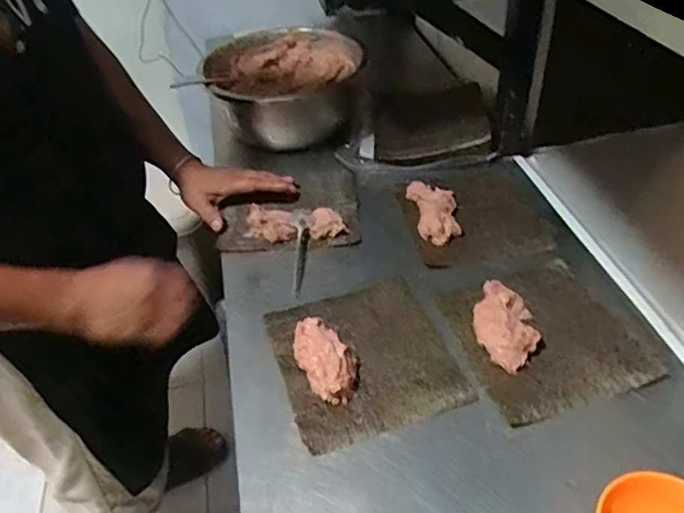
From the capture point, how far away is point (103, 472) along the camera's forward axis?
0.94 metres

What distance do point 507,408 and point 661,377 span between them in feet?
0.56

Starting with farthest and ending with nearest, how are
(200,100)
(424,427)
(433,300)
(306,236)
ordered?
(200,100) → (306,236) → (433,300) → (424,427)

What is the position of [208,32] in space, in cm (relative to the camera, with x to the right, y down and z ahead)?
(-36.8, -61.5, 159.9)

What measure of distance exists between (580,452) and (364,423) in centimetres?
21.1

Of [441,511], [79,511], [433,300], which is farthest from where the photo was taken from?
[79,511]

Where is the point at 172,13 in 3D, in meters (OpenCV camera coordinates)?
(-0.418, -0.600, 1.439)

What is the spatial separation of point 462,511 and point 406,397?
0.13m

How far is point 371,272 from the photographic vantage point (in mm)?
770

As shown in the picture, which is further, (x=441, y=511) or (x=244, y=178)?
(x=244, y=178)

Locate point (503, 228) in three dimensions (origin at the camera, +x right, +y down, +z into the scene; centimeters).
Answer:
(22.7, -3.9, 81.6)

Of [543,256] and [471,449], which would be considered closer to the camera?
[471,449]

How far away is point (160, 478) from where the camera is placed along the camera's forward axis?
3.333ft

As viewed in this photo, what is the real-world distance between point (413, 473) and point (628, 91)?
75.9cm

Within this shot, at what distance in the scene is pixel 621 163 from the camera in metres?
1.00

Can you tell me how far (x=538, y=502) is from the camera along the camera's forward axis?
532mm

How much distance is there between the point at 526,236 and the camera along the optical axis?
31.61 inches

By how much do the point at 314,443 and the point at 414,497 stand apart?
113 mm

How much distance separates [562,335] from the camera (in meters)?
0.67

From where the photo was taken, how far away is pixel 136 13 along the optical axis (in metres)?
1.36

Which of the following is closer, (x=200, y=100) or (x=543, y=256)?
(x=543, y=256)

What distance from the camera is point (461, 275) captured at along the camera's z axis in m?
0.75

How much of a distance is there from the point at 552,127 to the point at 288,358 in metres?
0.60
